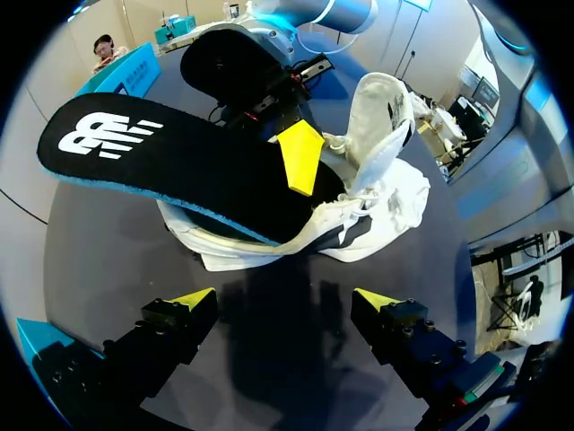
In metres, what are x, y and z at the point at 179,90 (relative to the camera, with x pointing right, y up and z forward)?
(-0.255, 0.313, 0.325)

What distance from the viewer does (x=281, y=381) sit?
0.508 feet

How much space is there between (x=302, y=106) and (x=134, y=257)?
26.4cm

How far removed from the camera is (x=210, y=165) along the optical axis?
0.079 m

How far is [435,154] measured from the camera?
52.21 inches

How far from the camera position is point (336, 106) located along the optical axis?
1.006ft

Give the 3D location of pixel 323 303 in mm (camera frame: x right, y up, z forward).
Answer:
(41, -90, 190)

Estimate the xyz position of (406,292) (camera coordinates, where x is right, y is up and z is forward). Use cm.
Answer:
(15.5, -9.2, 19.4)

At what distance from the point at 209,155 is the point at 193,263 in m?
0.160

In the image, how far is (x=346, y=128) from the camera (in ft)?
0.929

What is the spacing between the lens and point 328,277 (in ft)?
0.656

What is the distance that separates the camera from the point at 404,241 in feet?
0.713

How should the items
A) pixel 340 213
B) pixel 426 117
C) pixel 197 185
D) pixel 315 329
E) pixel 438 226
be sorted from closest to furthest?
1. pixel 197 185
2. pixel 340 213
3. pixel 315 329
4. pixel 438 226
5. pixel 426 117

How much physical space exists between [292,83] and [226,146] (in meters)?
0.083

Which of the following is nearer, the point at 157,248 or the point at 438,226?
the point at 157,248

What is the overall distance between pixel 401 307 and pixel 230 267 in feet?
0.539

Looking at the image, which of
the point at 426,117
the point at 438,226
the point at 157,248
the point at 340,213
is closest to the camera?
the point at 340,213

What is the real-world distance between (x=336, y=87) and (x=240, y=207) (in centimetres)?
40.4

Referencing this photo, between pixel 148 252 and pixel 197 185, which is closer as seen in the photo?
pixel 197 185

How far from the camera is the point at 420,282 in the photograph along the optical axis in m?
0.198

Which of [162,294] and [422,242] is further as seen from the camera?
[422,242]

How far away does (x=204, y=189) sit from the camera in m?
0.075

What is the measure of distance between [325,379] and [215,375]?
0.411 feet
